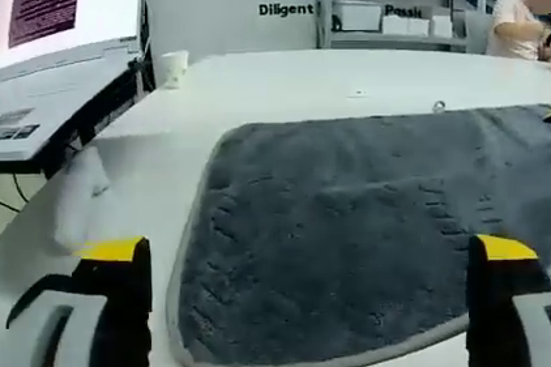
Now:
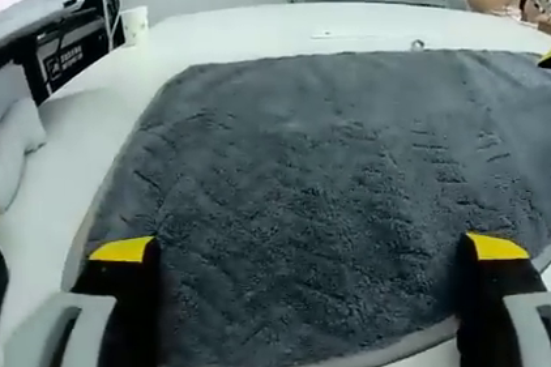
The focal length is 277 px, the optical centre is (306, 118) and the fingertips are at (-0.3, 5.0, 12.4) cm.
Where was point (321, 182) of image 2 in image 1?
[360, 234]
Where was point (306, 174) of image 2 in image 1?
[349, 228]
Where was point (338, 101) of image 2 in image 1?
[373, 165]
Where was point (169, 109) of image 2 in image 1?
[233, 170]
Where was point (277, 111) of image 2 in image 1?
[324, 175]
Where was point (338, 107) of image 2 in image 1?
[373, 171]
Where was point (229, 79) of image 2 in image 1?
[280, 142]
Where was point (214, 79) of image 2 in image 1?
[268, 141]
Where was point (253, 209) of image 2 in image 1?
[310, 255]
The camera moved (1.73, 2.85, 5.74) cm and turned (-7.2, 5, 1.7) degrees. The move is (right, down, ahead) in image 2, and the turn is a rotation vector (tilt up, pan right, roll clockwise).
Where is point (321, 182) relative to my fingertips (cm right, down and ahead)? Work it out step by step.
Match in image 1: (360, 234)
Lens distortion: too large to triangulate
Estimated depth ≈ 15.0 cm
Right of the camera = (x − centre x) × depth / focal length = (321 − 306) × 15.0 / 277 = 0.8 cm
Down from the camera = (y − centre y) × depth / focal length = (182 − 118) × 15.0 / 277 = 3.5 cm
From the fingertips = (right, down, depth) − fingertips = (0.8, 3.5, 15.0) − (-0.3, 5.0, 12.4) = (1.1, -1.5, 2.6) cm
Is that point where the fingertips would close? no
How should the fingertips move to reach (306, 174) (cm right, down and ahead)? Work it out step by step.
Match in image 1: (349, 228)
Lens distortion: too large to triangulate
Estimated depth ≈ 15.6 cm
Right of the camera = (x − centre x) × depth / focal length = (306 − 306) × 15.6 / 277 = 0.0 cm
Down from the camera = (y − centre y) × depth / focal length = (174 − 118) × 15.6 / 277 = 3.2 cm
From the fingertips = (right, down, depth) − fingertips = (0.0, 3.2, 15.6) − (-0.3, 5.0, 12.4) = (0.3, -1.8, 3.2) cm
Is that point where the fingertips would close? no
